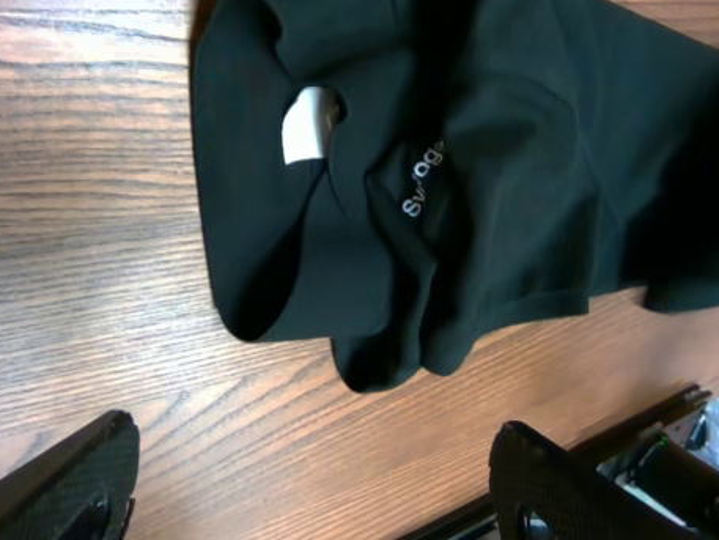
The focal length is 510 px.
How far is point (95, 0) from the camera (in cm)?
16.6
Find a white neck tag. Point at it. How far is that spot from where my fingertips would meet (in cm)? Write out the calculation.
Where the fingertips would meet: pixel (313, 439), depth ≈ 9.5 cm
White neck tag: pixel (310, 117), depth ≈ 22.1 cm
Ahead = object depth − fingertip depth = 22.1 − 9.5 = 12.6 cm
Right of the fingertips ≈ -0.3 cm
Down from the fingertips ≈ -9.5 cm
Distance = √(ahead² + right² + down²) = √(12.6² + (-0.3)² + (-9.5)²) = 15.8 cm
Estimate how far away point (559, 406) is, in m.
0.47
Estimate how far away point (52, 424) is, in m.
0.22
